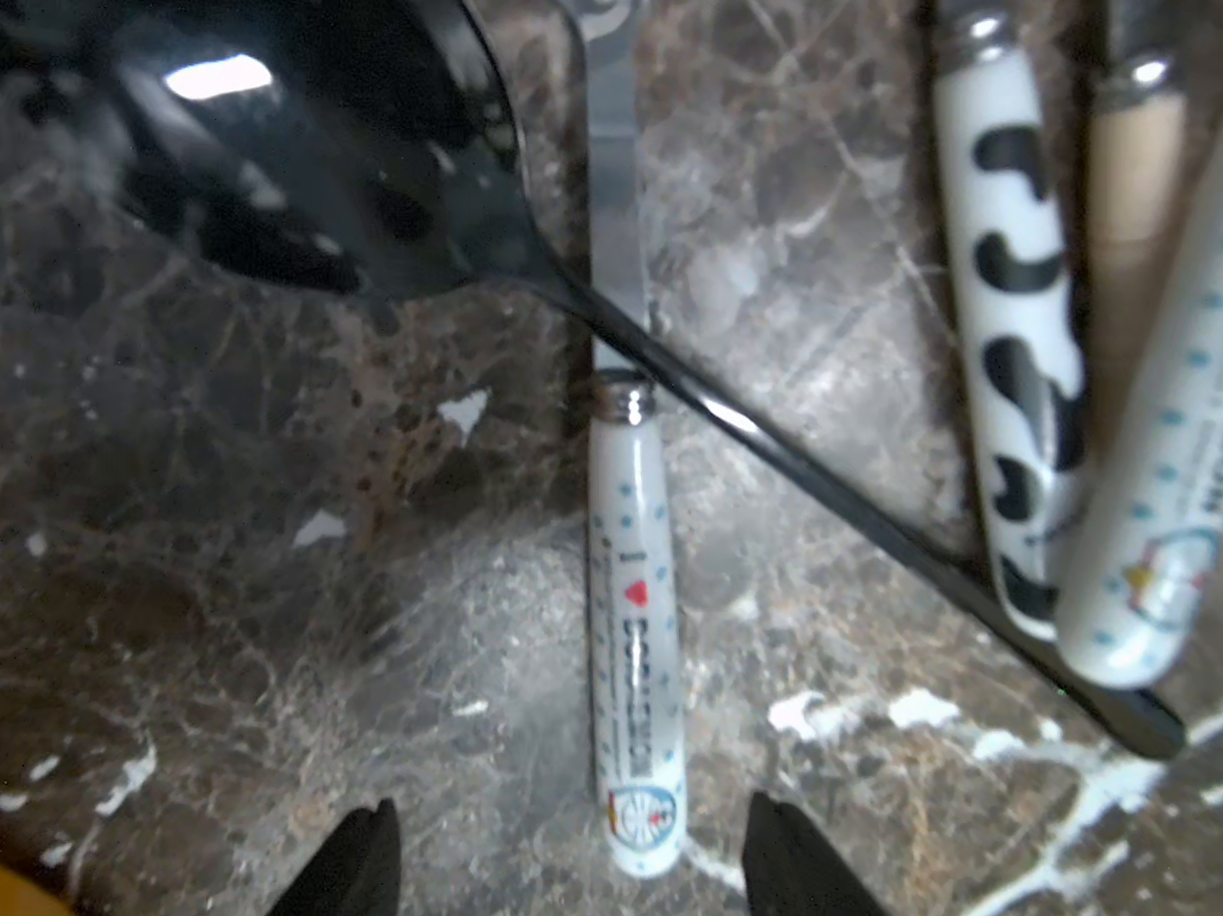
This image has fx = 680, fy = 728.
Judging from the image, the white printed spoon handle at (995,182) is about 3 inches long.
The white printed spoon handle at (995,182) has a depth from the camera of 3 inches.
